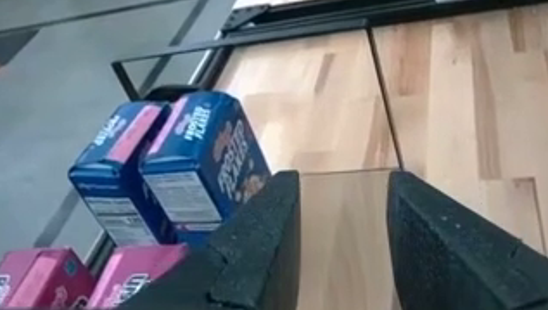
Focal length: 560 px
Input: Does the camera see the spot at pixel 44,229 at a greater distance than the spot at pixel 256,257? Write 1 for yes and 0 for no.
Output: 1
Input: Between the spot at pixel 282,219 and the spot at pixel 256,257, what's the distance?
Output: 1.3 cm
Input: Tell me the distance from the viewpoint to the spot at pixel 415,187.
Output: 9.8 cm
